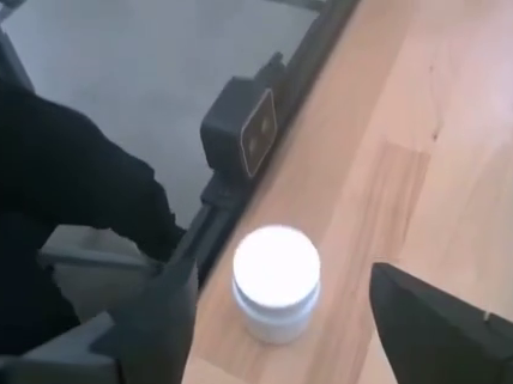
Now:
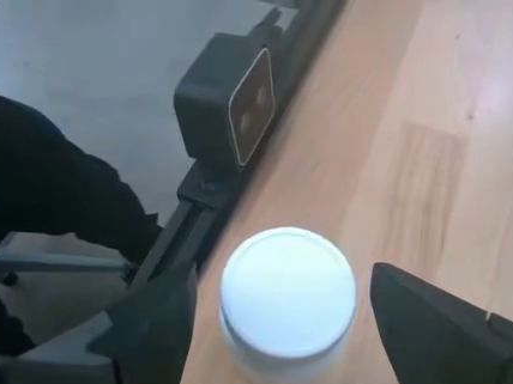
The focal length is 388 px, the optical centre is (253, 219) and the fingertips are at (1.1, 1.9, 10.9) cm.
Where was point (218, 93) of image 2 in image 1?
[233, 126]
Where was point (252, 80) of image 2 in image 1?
[258, 115]
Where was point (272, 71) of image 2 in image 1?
[275, 104]
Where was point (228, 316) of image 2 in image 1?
[238, 283]
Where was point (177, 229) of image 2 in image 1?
[200, 226]
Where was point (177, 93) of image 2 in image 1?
[204, 124]
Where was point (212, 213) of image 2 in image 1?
[227, 214]
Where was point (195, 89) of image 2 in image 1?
[216, 121]
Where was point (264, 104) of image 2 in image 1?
[267, 130]
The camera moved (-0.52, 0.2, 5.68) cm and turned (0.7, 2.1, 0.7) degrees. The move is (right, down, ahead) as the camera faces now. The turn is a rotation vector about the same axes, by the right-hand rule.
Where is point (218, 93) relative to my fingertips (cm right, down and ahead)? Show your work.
Match in image 1: (233, 126)
Lens distortion: small
With the camera's turn undone = (233, 126) rotated by (-0.7, -2.1, -0.7) degrees = (218, 131)
Shift in y = 131 - 93 = 38 px
Pixels from centre = 131 - 219 = -88 px
Depth = (focal length * move down - pixels from centre * move ahead) / shift = (388 * 0.2 - (-88) * 5.68) / 38 = (77.6 - (-499.84)) / 38 = 577.44 / 38 = 15.2 cm
Right of the camera = (x - centre x) * depth / focal length = (218 - 253) * 15.2 / 388 = -1.4 cm
Down from the camera = (y - centre y) * depth / focal length = (93 - 219) * 15.2 / 388 = -4.9 cm
Offset = (right, down, depth) - fingertips = (-1.4, -4.9, 15.2) - (1.1, 1.9, 10.9) = (-2.5, -6.8, 4.3) cm
Would closing now pinch that exact spot? no
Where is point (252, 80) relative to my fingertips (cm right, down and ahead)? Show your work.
Match in image 1: (258, 115)
Lens distortion: small
With the camera's turn undone = (258, 115) rotated by (-0.7, -2.1, -0.7) degrees = (243, 120)
Shift in y = 120 - 80 = 40 px
Pixels from centre = 120 - 219 = -99 px
Depth = (focal length * move down - pixels from centre * move ahead) / shift = (388 * 0.2 - (-99) * 5.68) / 40 = (77.6 - (-562.32)) / 40 = 639.92 / 40 = 16.0 cm
Right of the camera = (x - centre x) * depth / focal length = (252 - 253) * 16.0 / 388 = 0.0 cm
Down from the camera = (y - centre y) * depth / focal length = (80 - 219) * 16.0 / 388 = -5.7 cm
Offset = (right, down, depth) - fingertips = (0.0, -5.7, 16.0) - (1.1, 1.9, 10.9) = (-1.1, -7.6, 5.1) cm
Would closing now pinch that exact spot? no
